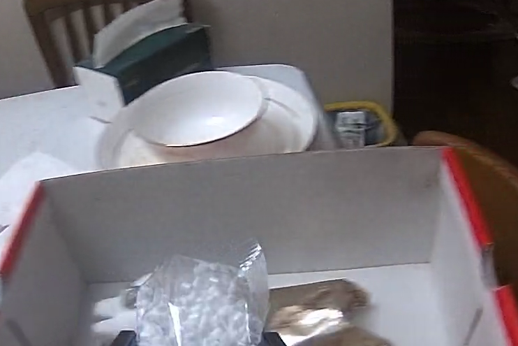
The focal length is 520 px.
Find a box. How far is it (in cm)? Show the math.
Position in the image: (167, 54)
Endpoints: (86, 95), (209, 46)
Apparent span = sqrt((209 - 86)^2 + (95 - 46)^2) = 132 px
True span ≈ 16.0 cm
Depth = focal length * true span / apparent span = 520 * 16.0 / 132 = 63.0 cm
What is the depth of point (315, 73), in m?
1.367
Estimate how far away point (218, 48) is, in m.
1.334
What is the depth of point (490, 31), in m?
2.230
